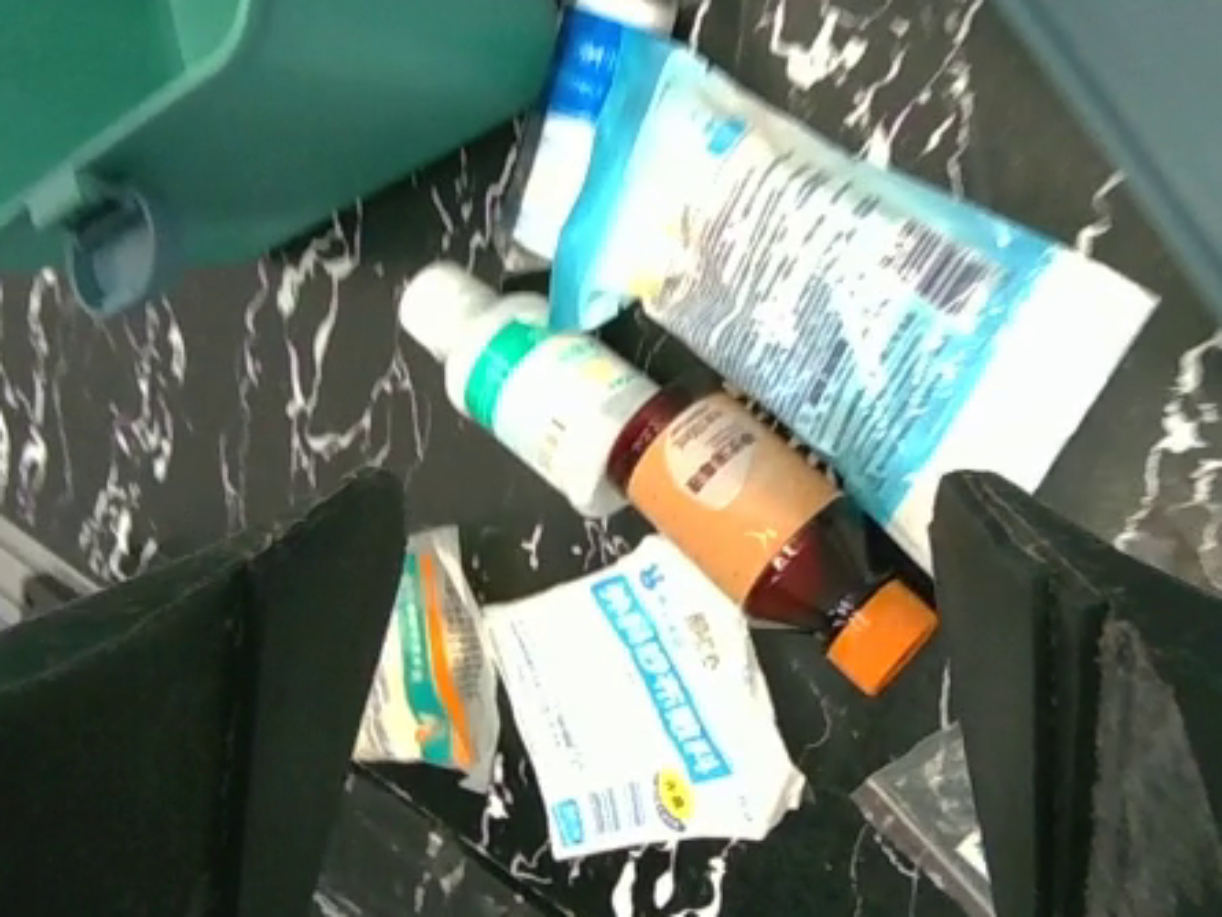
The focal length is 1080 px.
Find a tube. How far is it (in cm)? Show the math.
Location: (858, 292)
Opposite edges: (580, 190), (1065, 442)
Size in the image = sqrt((1065 - 580)**2 + (442 - 190)**2) = 547 px
True size ~ 15.7 cm
Depth = focal length * true size / size in the image = 1080 * 15.7 / 547 = 31.0 cm
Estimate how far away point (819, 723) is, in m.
0.33
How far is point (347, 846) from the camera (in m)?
0.47
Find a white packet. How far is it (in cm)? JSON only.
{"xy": [643, 728], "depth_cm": 34.9}
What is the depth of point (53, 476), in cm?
56.9
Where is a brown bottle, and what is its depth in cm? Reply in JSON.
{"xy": [734, 506], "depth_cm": 29.3}
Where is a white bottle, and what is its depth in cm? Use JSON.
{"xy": [525, 391], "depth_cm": 32.6}
